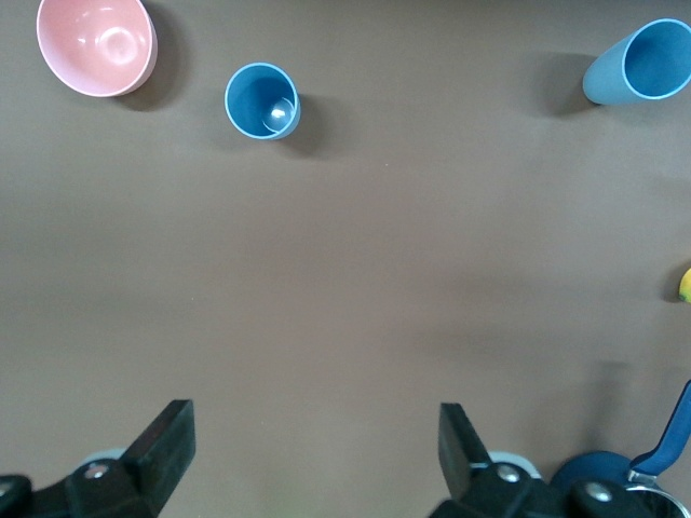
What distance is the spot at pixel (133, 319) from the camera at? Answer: Roughly 618 mm from the viewpoint.
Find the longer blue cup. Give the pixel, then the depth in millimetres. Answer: (636, 63), 504 mm
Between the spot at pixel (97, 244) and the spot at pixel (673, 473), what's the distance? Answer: The distance is about 939 mm.
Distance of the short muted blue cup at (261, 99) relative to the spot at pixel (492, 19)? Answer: Close to 310 mm.
